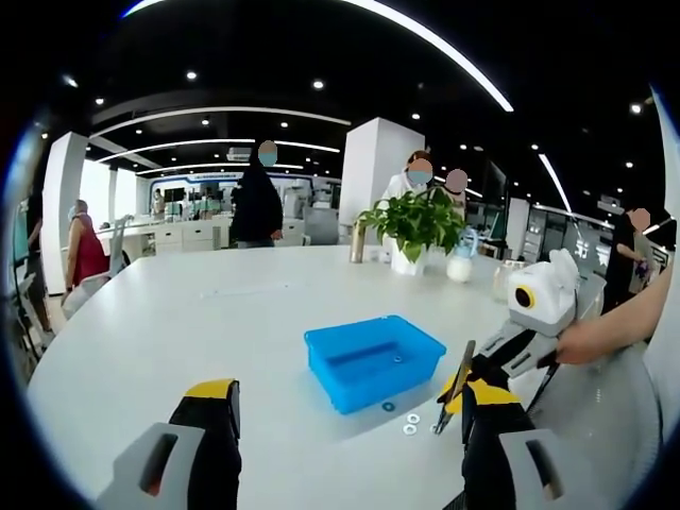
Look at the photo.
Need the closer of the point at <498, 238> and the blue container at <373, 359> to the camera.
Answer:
The blue container at <373, 359>.
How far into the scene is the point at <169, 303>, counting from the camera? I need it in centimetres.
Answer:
41.1 cm.
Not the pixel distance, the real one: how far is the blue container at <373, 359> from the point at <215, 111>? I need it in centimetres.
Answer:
405.9 cm.
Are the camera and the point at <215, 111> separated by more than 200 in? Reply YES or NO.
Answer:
NO.
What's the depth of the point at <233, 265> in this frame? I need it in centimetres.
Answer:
75.7 cm.
